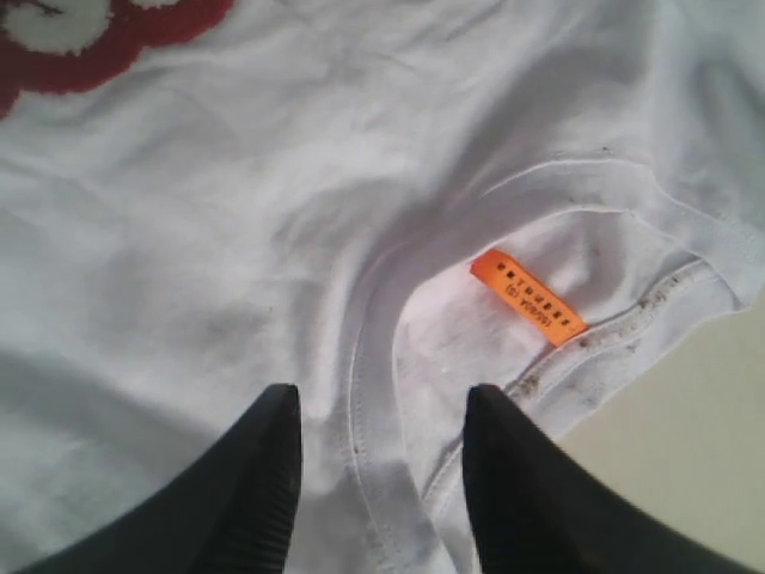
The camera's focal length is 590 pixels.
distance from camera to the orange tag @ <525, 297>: 0.208 metres
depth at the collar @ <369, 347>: 0.196 metres
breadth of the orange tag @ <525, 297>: 0.014 metres
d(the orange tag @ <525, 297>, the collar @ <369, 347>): 0.058 metres
